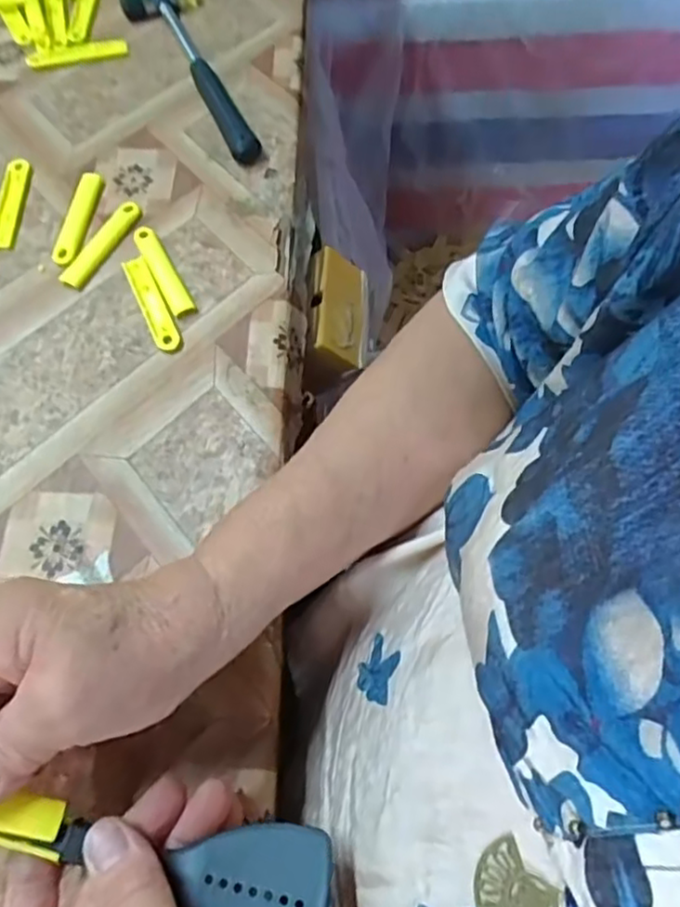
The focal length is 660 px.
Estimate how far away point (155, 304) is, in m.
0.410
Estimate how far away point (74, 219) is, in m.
0.438
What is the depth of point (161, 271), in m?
0.420
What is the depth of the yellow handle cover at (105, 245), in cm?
43.4
